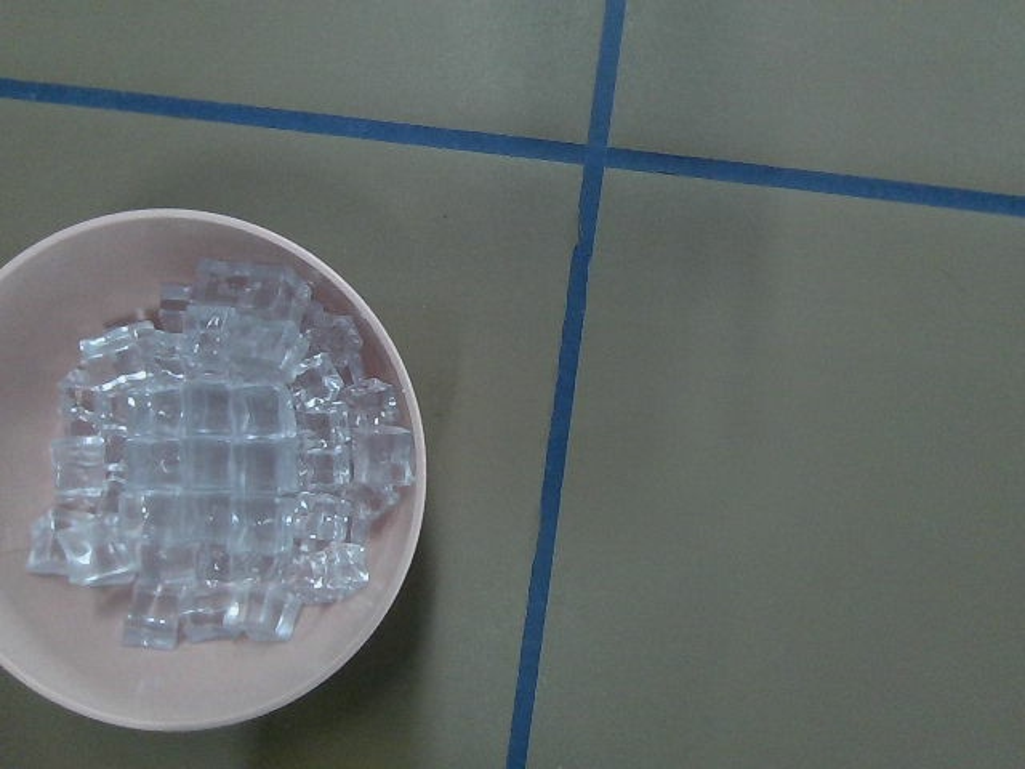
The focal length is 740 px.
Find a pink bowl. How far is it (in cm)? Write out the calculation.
Pixel: (93, 273)
Edge pixels: (213, 215), (213, 726)
Apparent span = 726 - 215 = 511 px
Physical span ~ 19.6 cm
Depth = focal length * physical span / apparent span = 740 * 19.6 / 511 = 28.4 cm
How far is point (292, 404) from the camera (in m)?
0.323
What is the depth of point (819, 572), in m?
0.374
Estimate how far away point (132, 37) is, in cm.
37.7
